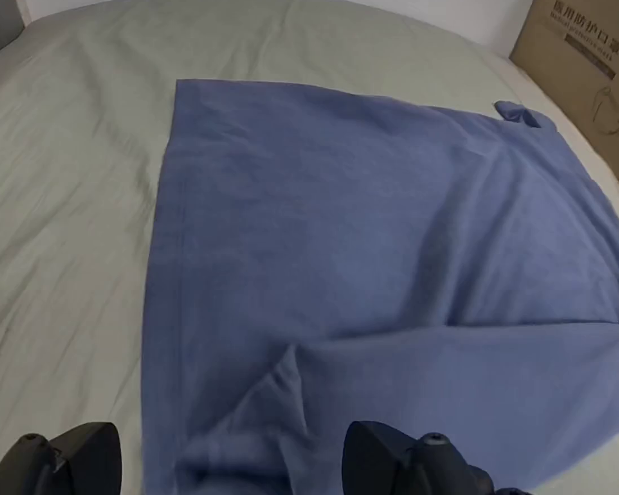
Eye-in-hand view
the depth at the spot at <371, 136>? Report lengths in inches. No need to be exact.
11
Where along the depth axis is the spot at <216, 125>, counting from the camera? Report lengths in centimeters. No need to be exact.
25
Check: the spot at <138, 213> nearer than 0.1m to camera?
No
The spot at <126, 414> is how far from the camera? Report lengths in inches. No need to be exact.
5
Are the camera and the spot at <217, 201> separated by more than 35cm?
No
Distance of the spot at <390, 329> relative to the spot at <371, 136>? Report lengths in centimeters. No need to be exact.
18
